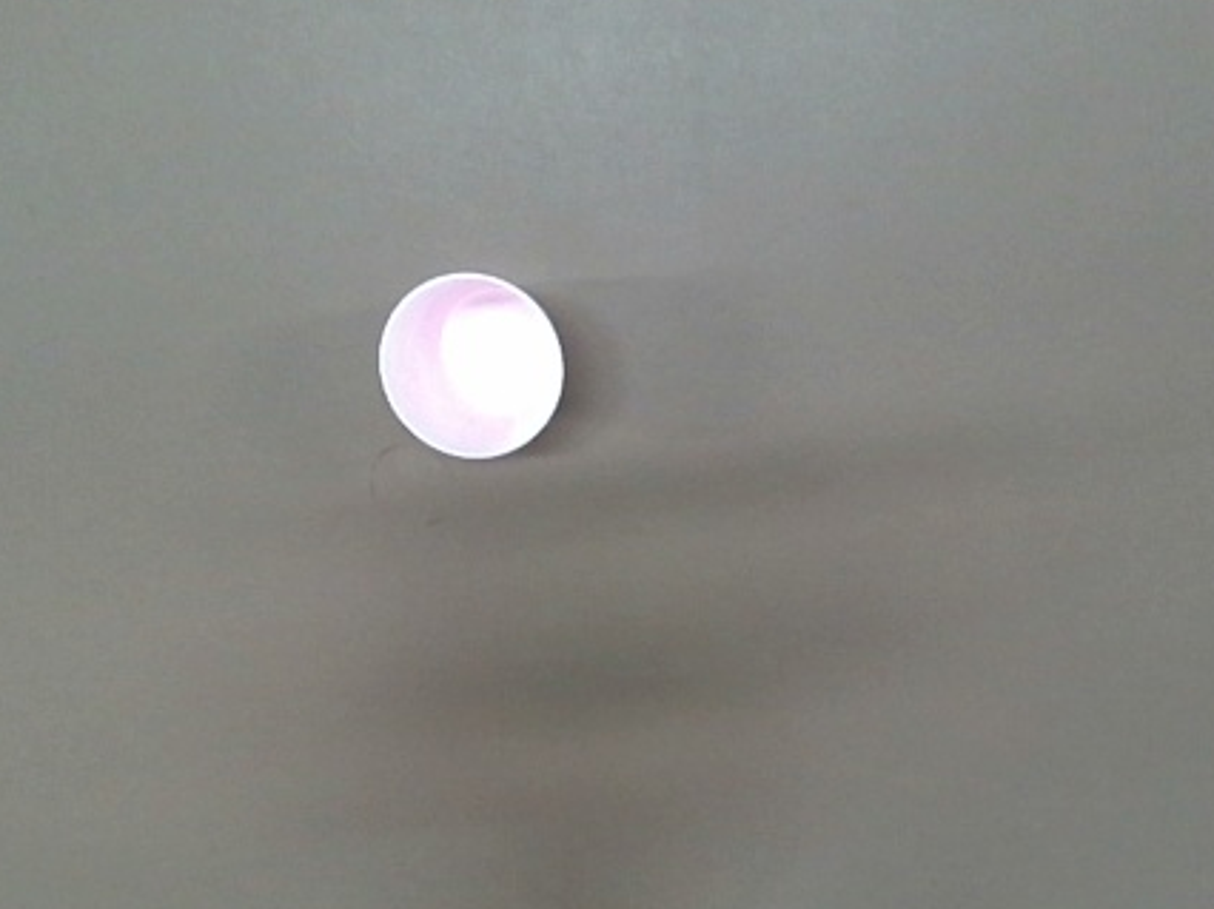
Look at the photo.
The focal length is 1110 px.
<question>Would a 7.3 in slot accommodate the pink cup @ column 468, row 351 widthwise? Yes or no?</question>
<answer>Yes</answer>
